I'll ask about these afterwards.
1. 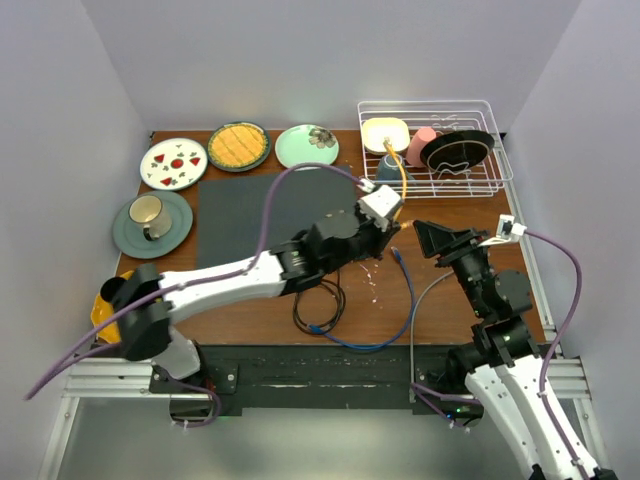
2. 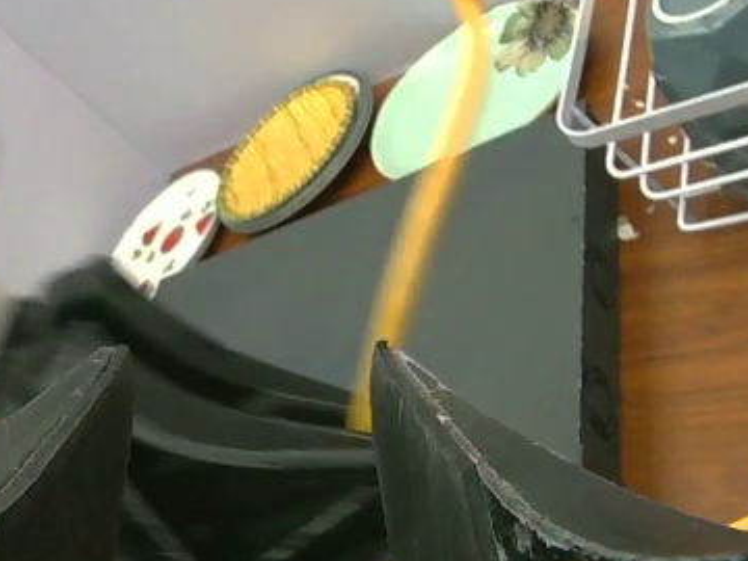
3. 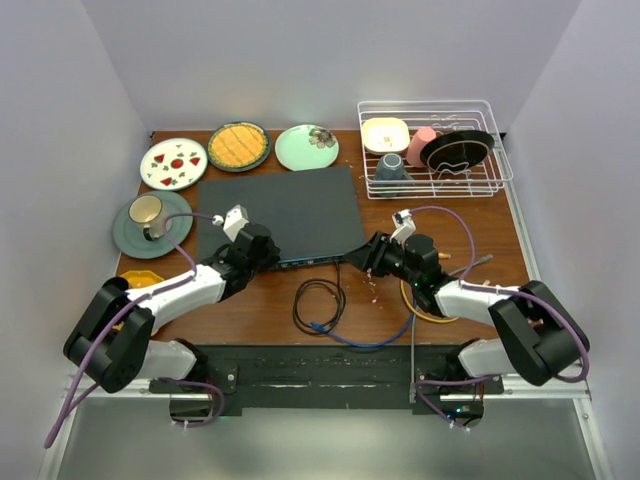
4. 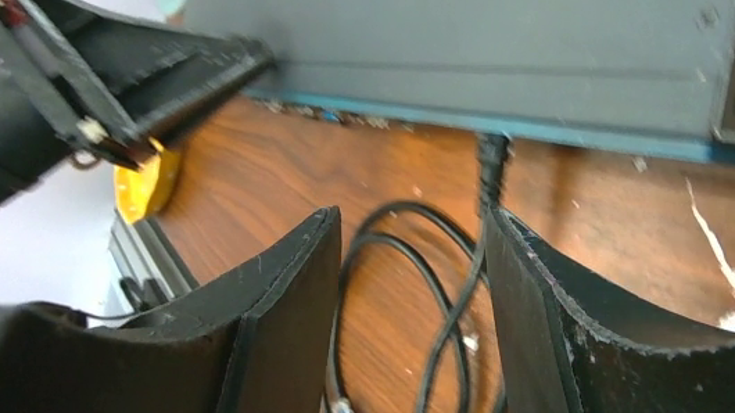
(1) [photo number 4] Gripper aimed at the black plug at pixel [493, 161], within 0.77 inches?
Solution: no
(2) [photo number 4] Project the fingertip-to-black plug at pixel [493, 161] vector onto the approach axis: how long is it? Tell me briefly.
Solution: Roughly 1.7 inches ahead of the tips.
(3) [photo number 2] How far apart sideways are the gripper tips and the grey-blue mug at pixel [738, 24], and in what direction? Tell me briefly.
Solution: 8.1 inches to the right, more or less.
